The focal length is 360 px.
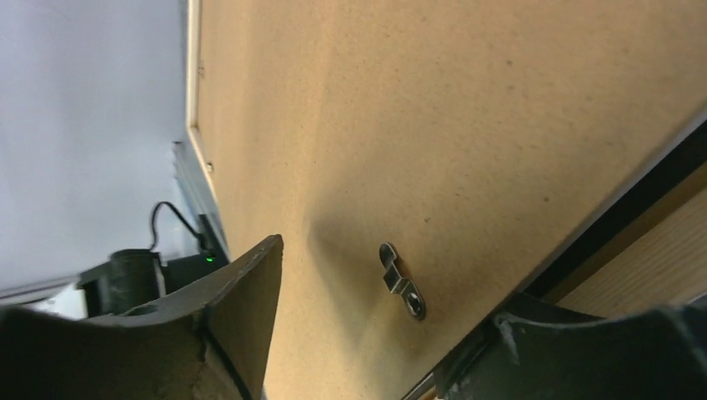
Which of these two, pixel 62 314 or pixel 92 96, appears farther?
pixel 92 96

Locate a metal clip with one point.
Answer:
(403, 281)

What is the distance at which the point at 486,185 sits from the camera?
9.7cm

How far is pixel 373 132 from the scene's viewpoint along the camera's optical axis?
0.136 meters

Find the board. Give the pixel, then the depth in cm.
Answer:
(418, 125), 11.6 cm

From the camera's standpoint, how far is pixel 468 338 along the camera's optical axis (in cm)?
8.0

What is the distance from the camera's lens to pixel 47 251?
66.9 cm

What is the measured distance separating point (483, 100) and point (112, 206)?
0.769 meters

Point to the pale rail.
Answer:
(659, 259)

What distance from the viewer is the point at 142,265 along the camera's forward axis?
1.381ft

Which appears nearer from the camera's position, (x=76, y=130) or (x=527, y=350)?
(x=527, y=350)

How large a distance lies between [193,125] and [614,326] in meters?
0.494

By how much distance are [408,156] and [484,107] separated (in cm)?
3.1

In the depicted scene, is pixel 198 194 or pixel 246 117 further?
pixel 198 194

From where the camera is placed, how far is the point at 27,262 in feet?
2.173

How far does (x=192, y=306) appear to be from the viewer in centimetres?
7.6

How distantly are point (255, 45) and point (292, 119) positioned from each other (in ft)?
0.274

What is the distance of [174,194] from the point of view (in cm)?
73.5

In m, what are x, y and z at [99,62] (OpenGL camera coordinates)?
(-0.389, 0.214, -0.551)

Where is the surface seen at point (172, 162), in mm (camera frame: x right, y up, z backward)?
(-349, 75, -698)
